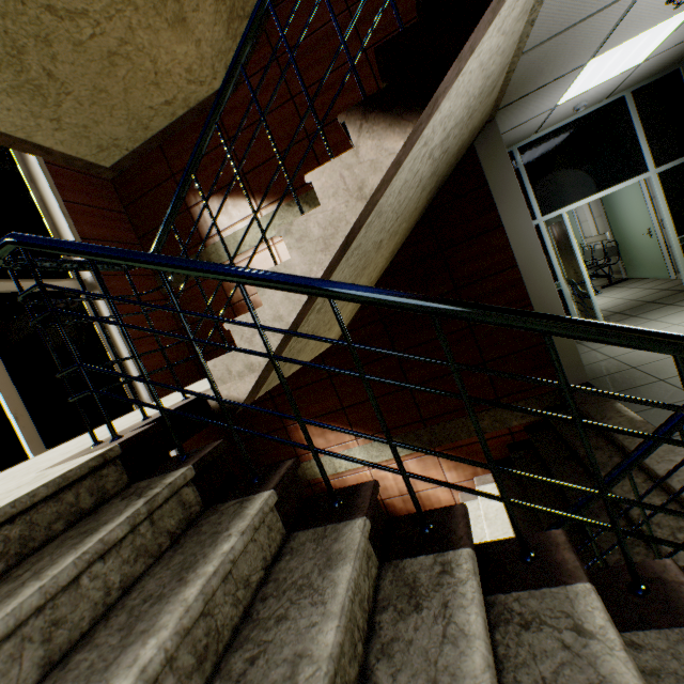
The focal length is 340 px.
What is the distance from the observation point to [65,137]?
4.07 m

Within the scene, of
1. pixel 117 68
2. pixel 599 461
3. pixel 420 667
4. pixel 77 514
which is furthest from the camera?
pixel 117 68

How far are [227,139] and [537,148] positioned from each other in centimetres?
475

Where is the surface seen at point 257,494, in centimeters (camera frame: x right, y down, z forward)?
(-31, 55, 124)

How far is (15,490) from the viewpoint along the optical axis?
125 centimetres

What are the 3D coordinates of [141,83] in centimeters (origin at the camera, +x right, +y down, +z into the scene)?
(-222, -285, 378)

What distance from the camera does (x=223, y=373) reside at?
7.06 feet

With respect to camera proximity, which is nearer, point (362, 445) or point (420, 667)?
point (420, 667)

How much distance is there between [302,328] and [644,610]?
1.97 meters

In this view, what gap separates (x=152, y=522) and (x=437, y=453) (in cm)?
97

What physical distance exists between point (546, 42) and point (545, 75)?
73 centimetres

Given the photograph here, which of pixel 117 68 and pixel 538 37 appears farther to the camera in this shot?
pixel 117 68

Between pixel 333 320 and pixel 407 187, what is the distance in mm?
1349

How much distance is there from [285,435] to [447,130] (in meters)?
4.40

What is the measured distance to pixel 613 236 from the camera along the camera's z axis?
807 centimetres

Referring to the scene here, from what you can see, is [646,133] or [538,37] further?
[646,133]

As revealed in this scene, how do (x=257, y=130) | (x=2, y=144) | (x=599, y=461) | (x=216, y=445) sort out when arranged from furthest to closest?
1. (x=2, y=144)
2. (x=599, y=461)
3. (x=257, y=130)
4. (x=216, y=445)

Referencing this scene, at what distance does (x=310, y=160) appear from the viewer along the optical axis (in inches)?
173

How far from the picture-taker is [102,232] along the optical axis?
4.66 meters

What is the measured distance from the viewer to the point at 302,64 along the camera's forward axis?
4.21 meters

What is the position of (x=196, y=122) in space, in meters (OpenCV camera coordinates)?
(-1.99, -3.00, 4.68)

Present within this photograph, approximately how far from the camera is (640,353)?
4230 millimetres

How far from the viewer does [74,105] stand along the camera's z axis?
3.70 meters
